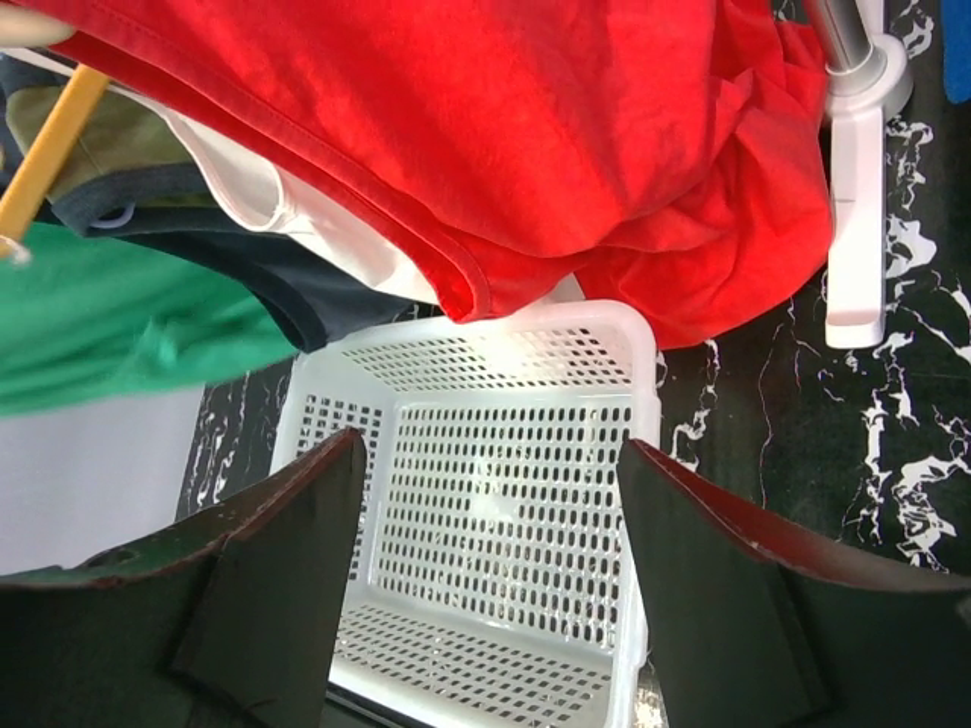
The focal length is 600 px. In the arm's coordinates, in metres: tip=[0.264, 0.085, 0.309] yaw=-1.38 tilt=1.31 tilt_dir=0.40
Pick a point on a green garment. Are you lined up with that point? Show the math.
Green garment: at (187, 319)
Going straight down, the gripper lands at: (769, 535)
Error right in the image ≈ -0.329 m
Error up in the image ≈ 0.158 m
Image right, in the arm's axes = (cos(yaw), sin(yaw)) = (cos(-1.38), sin(-1.38)) = (0.190, -0.982)
Image up, in the arm's axes = (-sin(yaw), cos(yaw)) = (0.982, 0.190)
Move = error right × image right + error up × image up = -0.329 × (0.190, -0.982) + 0.158 × (0.982, 0.190) = (0.093, 0.353) m
New position = tip + move = (0.264, 0.085) + (0.093, 0.353) = (0.357, 0.438) m
Length of the move = √(0.093² + 0.353²) = 0.365 m
Lined up (within 0.02 m)? 0.365 ≥ 0.02, so no
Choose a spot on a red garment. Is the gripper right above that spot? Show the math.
Red garment: at (622, 143)
Going straight down, the gripper lands at: (769, 535)
Error right in the image ≈ 0.001 m
Error up in the image ≈ 0.176 m
Image right, in the arm's axes = (cos(yaw), sin(yaw)) = (cos(-1.38), sin(-1.38)) = (0.190, -0.982)
Image up, in the arm's axes = (-sin(yaw), cos(yaw)) = (0.982, 0.190)
Move = error right × image right + error up × image up = 0.001 × (0.190, -0.982) + 0.176 × (0.982, 0.190) = (0.173, 0.032) m
New position = tip + move = (0.264, 0.085) + (0.173, 0.032) = (0.437, 0.117) m
Length of the move = √(0.173² + 0.032²) = 0.176 m
Lined up (within 0.02 m)? 0.176 ≥ 0.02, so no
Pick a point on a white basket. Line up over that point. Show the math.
White basket: at (493, 613)
Going straight down, the gripper lands at: (769, 535)
Error right in the image ≈ -0.214 m
Error up in the image ≈ -0.047 m
Image right, in the arm's axes = (cos(yaw), sin(yaw)) = (cos(-1.38), sin(-1.38)) = (0.190, -0.982)
Image up, in the arm's axes = (-sin(yaw), cos(yaw)) = (0.982, 0.190)
Move = error right × image right + error up × image up = -0.214 × (0.190, -0.982) + (-0.047) × (0.982, 0.190) = (-0.087, 0.201) m
New position = tip + move = (0.264, 0.085) + (-0.087, 0.201) = (0.177, 0.286) m
Length of the move = √((-0.087)² + 0.201²) = 0.219 m
Lined up to begin with (within 0.02 m)? 0.219 ≥ 0.02, so no
